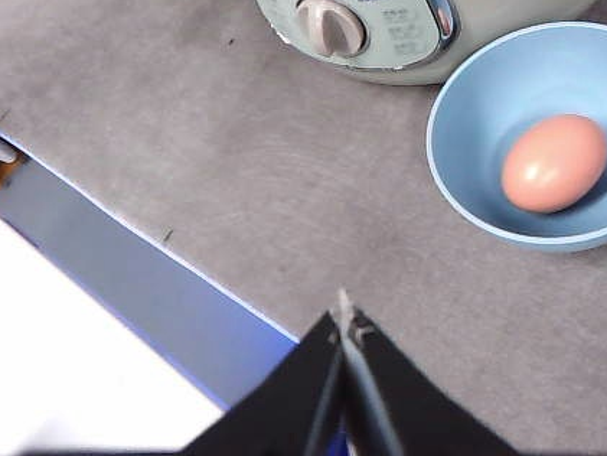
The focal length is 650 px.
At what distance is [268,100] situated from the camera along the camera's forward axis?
0.46 metres

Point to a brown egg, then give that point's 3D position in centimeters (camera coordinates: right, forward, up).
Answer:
(552, 165), at (12.3, 31.2, 3.1)

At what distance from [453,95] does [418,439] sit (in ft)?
0.91

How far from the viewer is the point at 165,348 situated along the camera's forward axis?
42.5 cm

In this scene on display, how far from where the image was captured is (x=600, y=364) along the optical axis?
0.999 ft

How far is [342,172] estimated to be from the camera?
1.334 feet

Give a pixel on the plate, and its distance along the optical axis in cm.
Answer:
(463, 143), 34.5 cm

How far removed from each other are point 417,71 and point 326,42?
0.188 feet

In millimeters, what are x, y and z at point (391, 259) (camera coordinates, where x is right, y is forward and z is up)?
(50, 369, -18)

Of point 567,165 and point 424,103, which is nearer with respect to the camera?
point 567,165

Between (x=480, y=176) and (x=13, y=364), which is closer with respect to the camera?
(x=480, y=176)

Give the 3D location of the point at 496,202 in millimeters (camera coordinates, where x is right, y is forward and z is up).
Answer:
(104, 343, 13)

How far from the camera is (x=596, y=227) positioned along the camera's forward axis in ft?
1.04

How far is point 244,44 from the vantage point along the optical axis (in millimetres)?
487

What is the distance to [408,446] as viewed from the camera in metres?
0.08

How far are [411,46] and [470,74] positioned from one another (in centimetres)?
3.4

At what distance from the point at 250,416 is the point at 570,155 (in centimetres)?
26.8

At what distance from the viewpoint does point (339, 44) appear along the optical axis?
0.35 meters

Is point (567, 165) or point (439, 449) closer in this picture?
point (439, 449)
